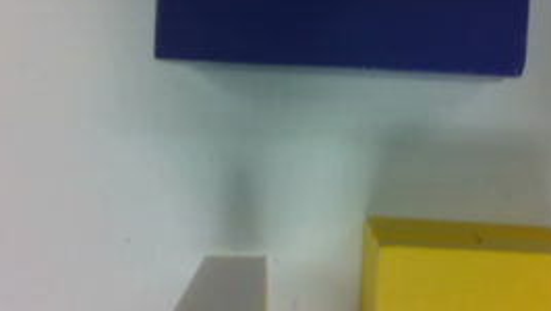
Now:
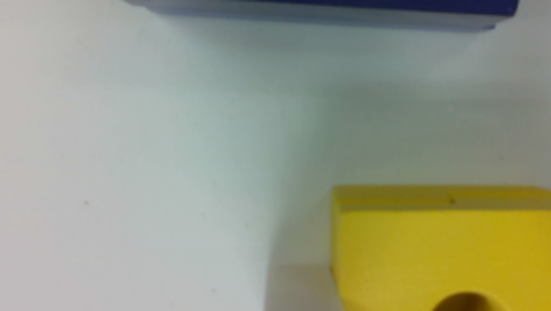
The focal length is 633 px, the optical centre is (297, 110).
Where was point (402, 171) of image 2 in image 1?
[419, 210]
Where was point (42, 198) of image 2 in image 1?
[91, 236]
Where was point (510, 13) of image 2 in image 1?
[517, 74]
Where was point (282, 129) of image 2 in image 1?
[308, 172]
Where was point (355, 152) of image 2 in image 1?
[375, 193]
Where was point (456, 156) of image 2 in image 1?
[469, 196]
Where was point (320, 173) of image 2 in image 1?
[343, 212]
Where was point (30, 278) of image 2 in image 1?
[80, 310]
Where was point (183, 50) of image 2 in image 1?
[218, 102]
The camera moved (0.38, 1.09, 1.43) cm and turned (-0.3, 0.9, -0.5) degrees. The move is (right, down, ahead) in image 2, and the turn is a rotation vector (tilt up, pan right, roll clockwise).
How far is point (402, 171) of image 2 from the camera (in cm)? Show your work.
In image 1: (419, 210)
Lens distortion: small
Without the rotation = (419, 210) rotated by (0.3, -0.9, 0.5) degrees = (408, 207)
Parallax in y = 207 − 171 = 36 px
Pixels from centre = 207 − 110 = 97 px
Depth = (focal length × move down − pixels from centre × move ahead) ÷ parallax = (633 × 1.09 − 97 × 1.43) ÷ 36 = (689.97 − 138.71) ÷ 36 = 551.26 ÷ 36 = 15.3 cm
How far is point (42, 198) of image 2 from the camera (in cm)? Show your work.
In image 1: (91, 236)
Lens distortion: small
Without the rotation = (91, 236) rotated by (0.3, -0.9, 0.5) degrees = (79, 231)
Parallax in x = 79 − 42 = 37 px
Pixels from centre = 79 − 297 = -218 px
Depth = (focal length × move right − pixels from centre × move ahead) ÷ parallax = (633 × 0.38 − (-218) × 1.43) ÷ 37 = (240.54 − (-311.74)) ÷ 37 = 552.28 ÷ 37 = 14.9 cm
